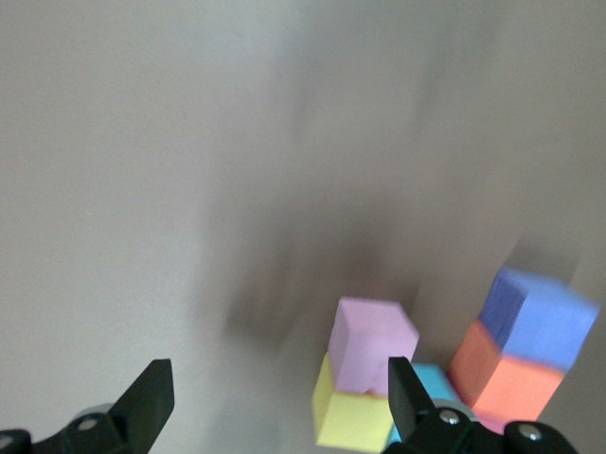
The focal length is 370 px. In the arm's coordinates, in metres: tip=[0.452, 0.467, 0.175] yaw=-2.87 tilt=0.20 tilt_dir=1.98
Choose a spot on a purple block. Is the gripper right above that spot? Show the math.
Purple block: at (373, 331)
Where the gripper would land: (285, 234)
Gap right in the image ≈ 0.071 m
Gap up in the image ≈ -0.070 m
Image right, in the arm's axes = (cos(yaw), sin(yaw)) = (cos(-2.87), sin(-2.87)) = (-0.963, -0.268)
Image up, in the arm's axes = (-sin(yaw), cos(yaw)) = (0.268, -0.963)
Move = gap right · image right + gap up · image up = 0.071 · (-0.963, -0.268) + (-0.070) · (0.268, -0.963) = (-0.087, 0.048) m
Goal = tip + move = (0.452, 0.467) + (-0.087, 0.048) = (0.365, 0.515) m
Length of the move = √((-0.087)² + 0.048²) = 0.099 m
Lined up (within 0.02 m)? 0.099 ≥ 0.02, so no
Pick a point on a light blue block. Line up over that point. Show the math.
Light blue block: at (430, 374)
Where the gripper would land: (285, 234)
Gap right in the image ≈ 0.144 m
Gap up in the image ≈ -0.152 m
Image right, in the arm's axes = (cos(yaw), sin(yaw)) = (cos(-2.87), sin(-2.87)) = (-0.963, -0.268)
Image up, in the arm's axes = (-sin(yaw), cos(yaw)) = (0.268, -0.963)
Move = gap right · image right + gap up · image up = 0.144 · (-0.963, -0.268) + (-0.152) · (0.268, -0.963) = (-0.179, 0.108) m
Goal = tip + move = (0.452, 0.467) + (-0.179, 0.108) = (0.273, 0.575) m
Length of the move = √((-0.179)² + 0.108²) = 0.209 m
Lined up to begin with (within 0.02 m)? 0.209 ≥ 0.02, so no
